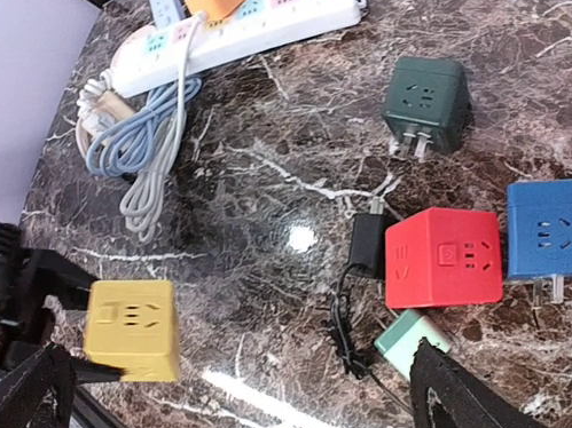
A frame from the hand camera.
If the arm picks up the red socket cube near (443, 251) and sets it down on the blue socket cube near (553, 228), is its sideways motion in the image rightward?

yes

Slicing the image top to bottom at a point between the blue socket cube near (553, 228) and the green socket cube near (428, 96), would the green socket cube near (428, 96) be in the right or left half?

left

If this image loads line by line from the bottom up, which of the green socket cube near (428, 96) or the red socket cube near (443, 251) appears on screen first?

the red socket cube

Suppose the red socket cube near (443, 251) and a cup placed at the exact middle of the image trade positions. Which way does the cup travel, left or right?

right

